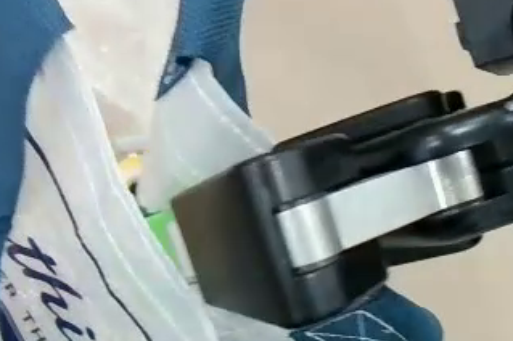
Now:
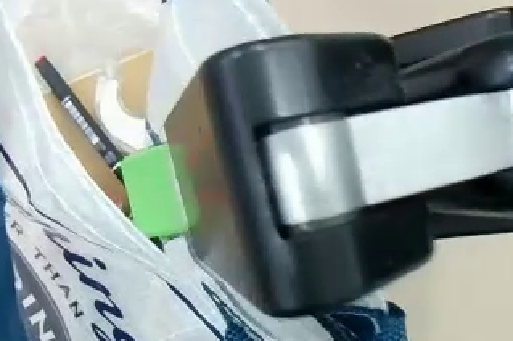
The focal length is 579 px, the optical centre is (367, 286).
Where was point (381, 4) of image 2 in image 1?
[316, 71]
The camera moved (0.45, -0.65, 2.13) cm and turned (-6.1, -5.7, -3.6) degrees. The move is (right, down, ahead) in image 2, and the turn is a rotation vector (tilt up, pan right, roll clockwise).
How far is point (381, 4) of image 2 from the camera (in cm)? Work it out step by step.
Match in image 1: (316, 71)
Lens distortion: too large to triangulate
Depth by eye ≈ 47.5 cm
